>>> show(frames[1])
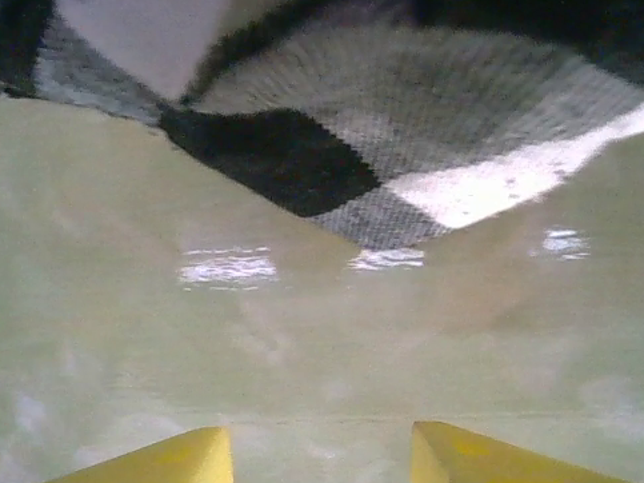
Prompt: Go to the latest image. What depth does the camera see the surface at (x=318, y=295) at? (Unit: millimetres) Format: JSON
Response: {"answer_mm": 112}

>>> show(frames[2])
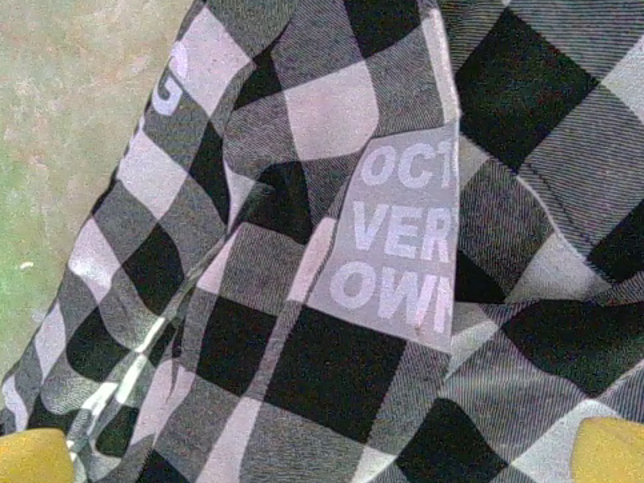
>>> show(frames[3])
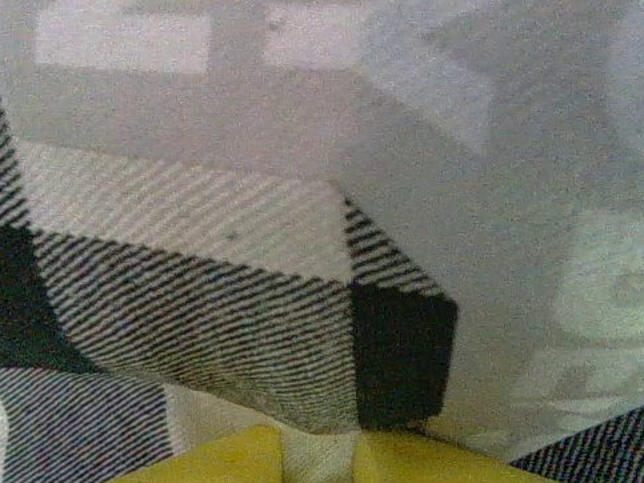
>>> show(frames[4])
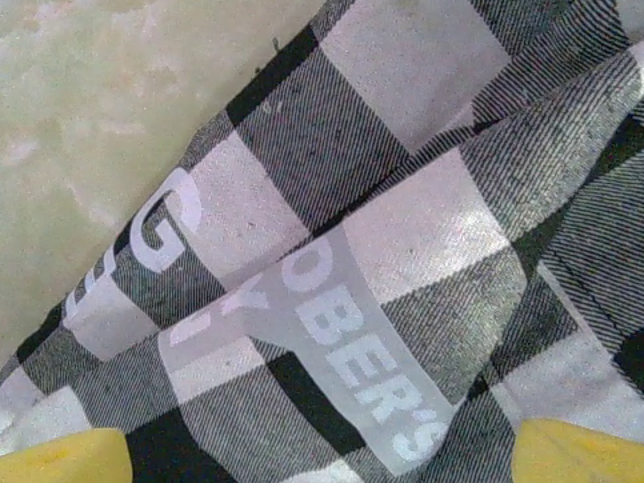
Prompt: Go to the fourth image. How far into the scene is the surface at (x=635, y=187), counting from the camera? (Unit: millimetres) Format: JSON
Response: {"answer_mm": 125}

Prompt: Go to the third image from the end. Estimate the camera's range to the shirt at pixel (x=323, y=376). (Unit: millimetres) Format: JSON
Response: {"answer_mm": 164}

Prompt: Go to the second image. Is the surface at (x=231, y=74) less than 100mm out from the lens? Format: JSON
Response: {"answer": false}

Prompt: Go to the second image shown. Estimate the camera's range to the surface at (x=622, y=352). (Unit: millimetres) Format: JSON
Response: {"answer_mm": 161}

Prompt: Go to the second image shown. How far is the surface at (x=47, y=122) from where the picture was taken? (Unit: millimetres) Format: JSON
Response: {"answer_mm": 337}

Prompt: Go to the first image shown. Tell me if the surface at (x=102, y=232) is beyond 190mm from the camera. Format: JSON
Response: {"answer": false}

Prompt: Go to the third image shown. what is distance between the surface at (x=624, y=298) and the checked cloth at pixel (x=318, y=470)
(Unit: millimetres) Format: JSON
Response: {"answer_mm": 53}

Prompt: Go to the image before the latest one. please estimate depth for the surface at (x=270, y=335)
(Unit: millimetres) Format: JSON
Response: {"answer_mm": 72}

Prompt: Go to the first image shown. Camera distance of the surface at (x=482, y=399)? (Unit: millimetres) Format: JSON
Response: {"answer_mm": 117}

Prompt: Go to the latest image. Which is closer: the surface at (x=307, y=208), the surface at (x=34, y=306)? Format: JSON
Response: {"answer": "surface at (x=307, y=208)"}

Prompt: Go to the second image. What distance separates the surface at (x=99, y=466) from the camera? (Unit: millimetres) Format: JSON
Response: {"answer_mm": 338}

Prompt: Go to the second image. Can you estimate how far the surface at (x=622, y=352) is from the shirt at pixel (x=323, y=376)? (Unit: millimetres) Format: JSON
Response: {"answer_mm": 93}

